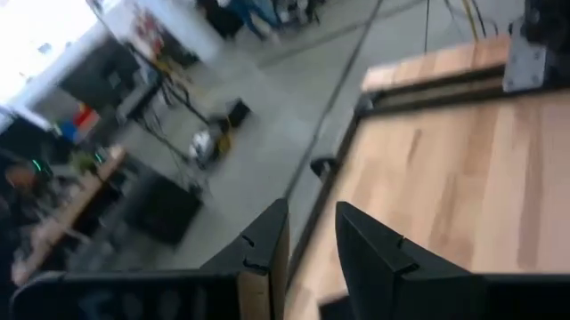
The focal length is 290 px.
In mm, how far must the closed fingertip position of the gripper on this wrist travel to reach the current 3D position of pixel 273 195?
2100

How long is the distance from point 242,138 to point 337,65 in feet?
4.033

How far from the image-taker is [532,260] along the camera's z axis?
1.096 feet

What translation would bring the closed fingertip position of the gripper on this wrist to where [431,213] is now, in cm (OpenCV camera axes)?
(21.3, 6.0, 33.4)

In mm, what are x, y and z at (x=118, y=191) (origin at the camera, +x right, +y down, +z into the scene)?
(-1517, 260, 2565)

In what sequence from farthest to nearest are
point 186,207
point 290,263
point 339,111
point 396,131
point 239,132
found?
point 239,132 > point 186,207 > point 339,111 > point 396,131 > point 290,263

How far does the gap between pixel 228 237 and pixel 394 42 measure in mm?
2079

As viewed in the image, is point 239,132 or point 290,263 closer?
point 290,263

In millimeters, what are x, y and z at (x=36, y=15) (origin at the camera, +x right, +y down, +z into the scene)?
(-3301, -1941, 3767)

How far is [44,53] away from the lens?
153.06 inches

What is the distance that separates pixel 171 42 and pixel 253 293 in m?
5.924

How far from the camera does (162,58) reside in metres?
5.164

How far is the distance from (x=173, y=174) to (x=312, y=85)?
189.9 cm

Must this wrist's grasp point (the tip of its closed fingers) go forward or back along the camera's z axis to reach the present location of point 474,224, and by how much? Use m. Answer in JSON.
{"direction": "forward", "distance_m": 0.286}

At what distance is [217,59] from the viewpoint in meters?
5.620

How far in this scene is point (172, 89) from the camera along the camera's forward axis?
10.103ft

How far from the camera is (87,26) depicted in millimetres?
4150

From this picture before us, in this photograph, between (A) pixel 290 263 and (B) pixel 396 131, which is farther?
(B) pixel 396 131

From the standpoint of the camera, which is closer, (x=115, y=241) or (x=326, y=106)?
(x=326, y=106)

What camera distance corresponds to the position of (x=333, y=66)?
9.150ft

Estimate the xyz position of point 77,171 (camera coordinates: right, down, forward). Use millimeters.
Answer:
(-1804, 74, 2459)

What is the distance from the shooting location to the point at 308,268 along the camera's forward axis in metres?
0.525

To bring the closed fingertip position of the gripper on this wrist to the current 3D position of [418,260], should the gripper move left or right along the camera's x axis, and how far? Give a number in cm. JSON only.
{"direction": "right", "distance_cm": 1.9}

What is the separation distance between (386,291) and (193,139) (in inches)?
148.77

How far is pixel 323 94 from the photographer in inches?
101.74

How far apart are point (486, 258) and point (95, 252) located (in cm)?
286.1

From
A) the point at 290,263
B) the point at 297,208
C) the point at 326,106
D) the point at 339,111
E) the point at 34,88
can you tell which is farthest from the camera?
the point at 34,88
